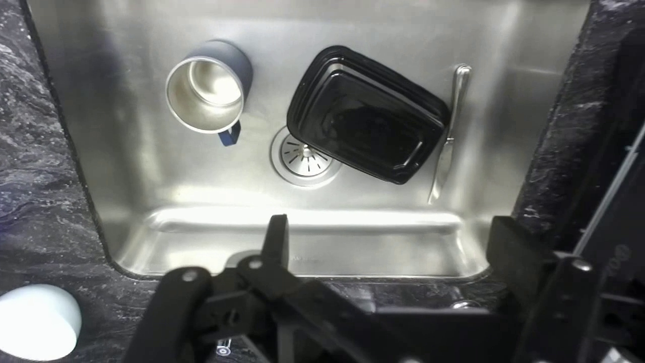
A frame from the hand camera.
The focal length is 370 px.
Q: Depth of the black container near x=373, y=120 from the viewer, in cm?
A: 48.9 cm
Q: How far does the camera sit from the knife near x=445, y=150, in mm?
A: 566 mm
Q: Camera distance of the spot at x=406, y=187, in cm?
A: 60.2 cm
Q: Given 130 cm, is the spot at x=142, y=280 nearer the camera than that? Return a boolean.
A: true
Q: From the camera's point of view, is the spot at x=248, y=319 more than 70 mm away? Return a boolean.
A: true
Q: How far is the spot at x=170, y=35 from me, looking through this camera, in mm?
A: 478 mm
